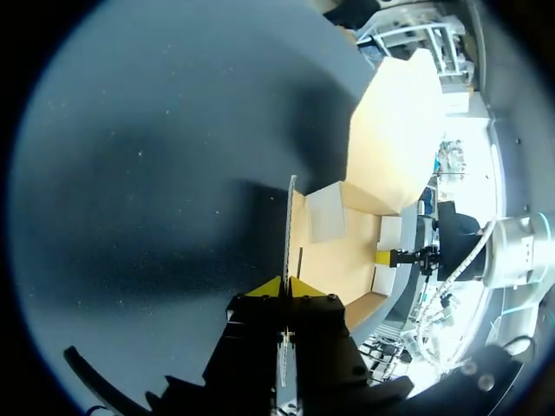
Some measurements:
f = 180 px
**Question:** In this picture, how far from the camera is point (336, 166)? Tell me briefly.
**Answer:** Maybe 19.4cm.

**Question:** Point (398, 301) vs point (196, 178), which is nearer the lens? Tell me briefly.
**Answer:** It's point (196, 178).

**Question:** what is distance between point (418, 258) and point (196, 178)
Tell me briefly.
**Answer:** Roughly 28.1cm.

